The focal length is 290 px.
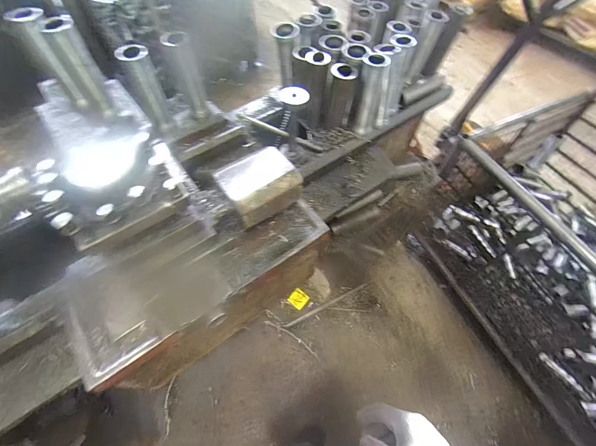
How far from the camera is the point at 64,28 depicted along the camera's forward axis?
1.710ft

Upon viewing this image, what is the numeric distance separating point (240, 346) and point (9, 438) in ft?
2.527

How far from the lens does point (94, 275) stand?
0.509 metres

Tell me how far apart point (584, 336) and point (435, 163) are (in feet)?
3.087

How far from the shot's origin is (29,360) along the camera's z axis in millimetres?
545

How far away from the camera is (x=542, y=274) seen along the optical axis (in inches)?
50.51

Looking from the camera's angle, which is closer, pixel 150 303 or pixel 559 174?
pixel 150 303

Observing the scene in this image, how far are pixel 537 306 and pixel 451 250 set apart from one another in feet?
1.230

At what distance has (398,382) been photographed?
1.245 metres

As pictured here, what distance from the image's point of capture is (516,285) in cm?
122.6

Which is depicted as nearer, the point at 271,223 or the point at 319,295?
the point at 271,223

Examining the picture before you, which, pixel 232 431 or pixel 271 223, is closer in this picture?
pixel 271 223

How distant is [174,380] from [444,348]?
117.1cm

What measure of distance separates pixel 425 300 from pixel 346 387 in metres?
0.547

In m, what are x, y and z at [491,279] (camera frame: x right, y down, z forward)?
(0.822, 0.240, 1.247)

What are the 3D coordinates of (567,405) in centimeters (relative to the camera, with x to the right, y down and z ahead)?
(96.0, 65.1, 104.7)

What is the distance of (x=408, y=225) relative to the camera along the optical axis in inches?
59.60

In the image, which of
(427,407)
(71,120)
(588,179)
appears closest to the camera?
(71,120)

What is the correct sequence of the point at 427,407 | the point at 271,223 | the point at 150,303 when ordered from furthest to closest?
the point at 427,407
the point at 271,223
the point at 150,303

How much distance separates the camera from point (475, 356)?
4.243ft

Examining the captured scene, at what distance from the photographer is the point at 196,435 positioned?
1134 millimetres

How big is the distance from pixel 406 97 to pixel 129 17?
1.740m

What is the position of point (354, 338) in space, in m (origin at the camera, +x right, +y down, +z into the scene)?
(0.253, 0.525, 1.327)
